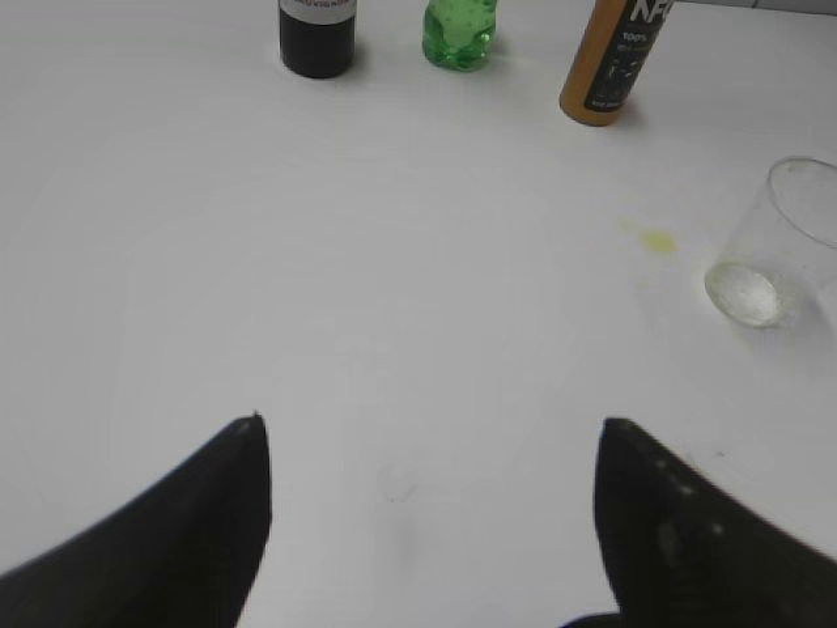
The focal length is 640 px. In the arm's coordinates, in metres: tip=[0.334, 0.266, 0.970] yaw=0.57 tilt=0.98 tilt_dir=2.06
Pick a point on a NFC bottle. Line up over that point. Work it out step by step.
NFC bottle: pixel (615, 62)
Spot straight below the gripper: below the picture
Gap right in the picture ≈ 0.150 m
Gap up in the picture ≈ 0.352 m
Picture right, in the arm's axes = (cos(yaw), sin(yaw)) = (cos(0.57), sin(0.57)) = (0.842, 0.540)
Picture up, in the arm's axes = (-sin(yaw), cos(yaw)) = (-0.540, 0.842)
Move = gap right · picture right + gap up · picture up = 0.150 · (0.842, 0.540) + 0.352 · (-0.540, 0.842) = (-0.064, 0.377) m
New position = tip + move = (0.334, 0.266) + (-0.064, 0.377) = (0.270, 0.643) m
Distance to move = √((-0.064)² + 0.377²) = 0.382 m
Lined up to begin with (within 0.02 m)? 0.382 ≥ 0.02, so no
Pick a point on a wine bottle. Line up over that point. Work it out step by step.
Wine bottle: pixel (317, 35)
Spot straight below the gripper: below the picture
Gap right in the picture ≈ -0.061 m
Gap up in the picture ≈ 0.386 m
Picture right, in the arm's axes = (cos(yaw), sin(yaw)) = (cos(0.57), sin(0.57)) = (0.842, 0.540)
Picture up, in the arm's axes = (-sin(yaw), cos(yaw)) = (-0.540, 0.842)
Move = gap right · picture right + gap up · picture up = -0.061 · (0.842, 0.540) + 0.386 · (-0.540, 0.842) = (-0.260, 0.292) m
New position = tip + move = (0.334, 0.266) + (-0.260, 0.292) = (0.074, 0.558) m
Distance to move = √((-0.260)² + 0.292²) = 0.391 m
Lined up to begin with (within 0.02 m)? 0.391 ≥ 0.02, so no
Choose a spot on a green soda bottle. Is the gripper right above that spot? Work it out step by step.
Green soda bottle: pixel (459, 33)
Spot straight below the gripper: below the picture
Gap right in the picture ≈ 0.045 m
Gap up in the picture ≈ 0.412 m
Picture right, in the arm's axes = (cos(yaw), sin(yaw)) = (cos(0.57), sin(0.57)) = (0.842, 0.540)
Picture up, in the arm's axes = (-sin(yaw), cos(yaw)) = (-0.540, 0.842)
Move = gap right · picture right + gap up · picture up = 0.045 · (0.842, 0.540) + 0.412 · (-0.540, 0.842) = (-0.185, 0.371) m
New position = tip + move = (0.334, 0.266) + (-0.185, 0.371) = (0.149, 0.637) m
Distance to move = √((-0.185)² + 0.371²) = 0.415 m
Lined up (within 0.02 m)? 0.415 ≥ 0.02, so no
